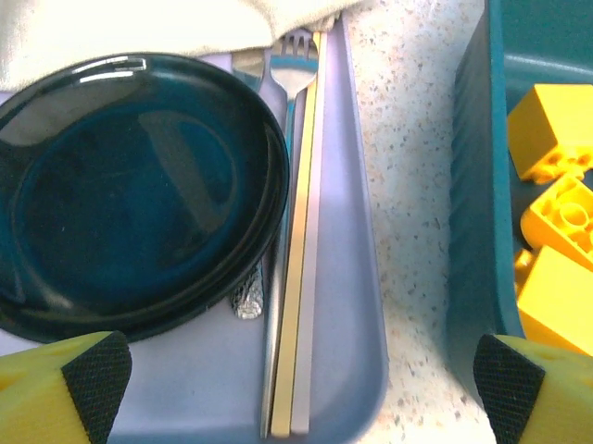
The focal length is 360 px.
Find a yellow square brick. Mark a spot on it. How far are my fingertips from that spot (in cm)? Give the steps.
Where the fingertips would meet: pixel (301, 353), depth ≈ 9.3 cm
Yellow square brick: pixel (550, 129), depth ≈ 17.3 cm
Ahead = object depth − fingertip depth = 17.3 − 9.3 = 8.0 cm
Right of the fingertips ≈ 12.2 cm
Down from the fingertips ≈ -7.9 cm
Total distance = √(ahead² + right² + down²) = √(8.0² + 12.2² + (-7.9)²) = 16.6 cm
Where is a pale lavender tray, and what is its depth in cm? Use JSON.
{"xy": [195, 388], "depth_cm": 14.2}
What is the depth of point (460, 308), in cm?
14.0
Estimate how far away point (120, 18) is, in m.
0.211
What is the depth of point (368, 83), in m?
0.220
